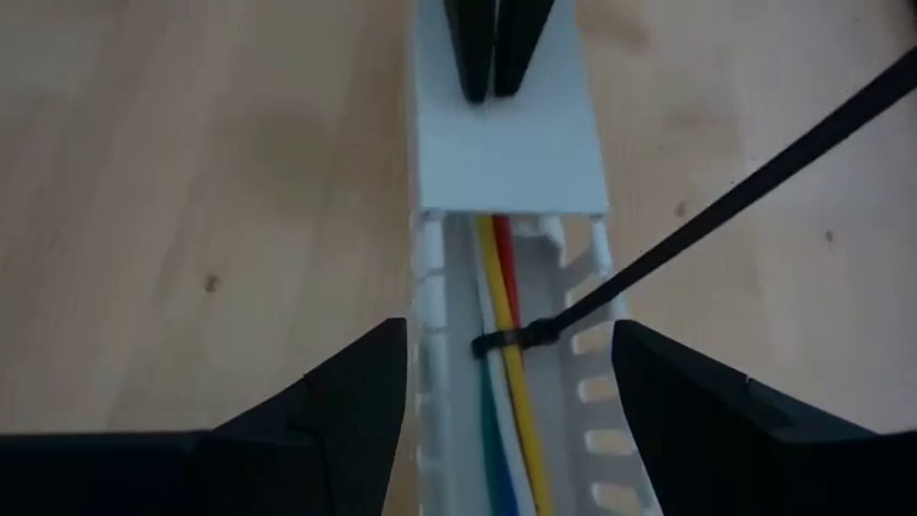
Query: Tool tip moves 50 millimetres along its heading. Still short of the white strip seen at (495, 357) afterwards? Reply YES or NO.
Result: NO.
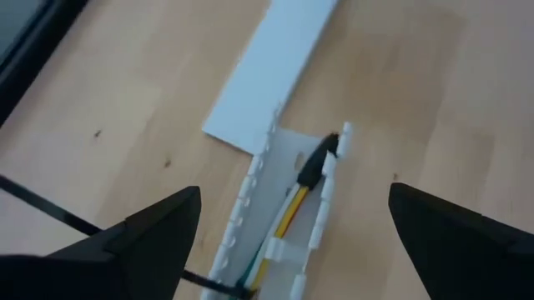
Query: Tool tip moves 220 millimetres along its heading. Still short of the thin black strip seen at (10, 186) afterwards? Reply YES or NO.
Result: NO.
